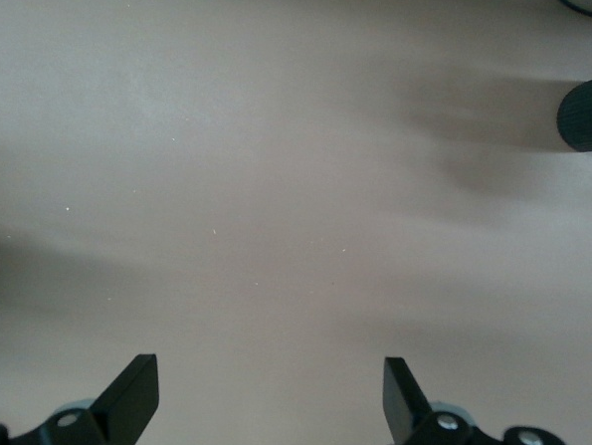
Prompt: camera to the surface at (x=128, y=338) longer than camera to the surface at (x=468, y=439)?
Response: Yes.

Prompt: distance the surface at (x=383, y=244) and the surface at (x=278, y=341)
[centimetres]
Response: 21.8

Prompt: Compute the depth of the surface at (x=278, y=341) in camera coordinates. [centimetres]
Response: 58.7

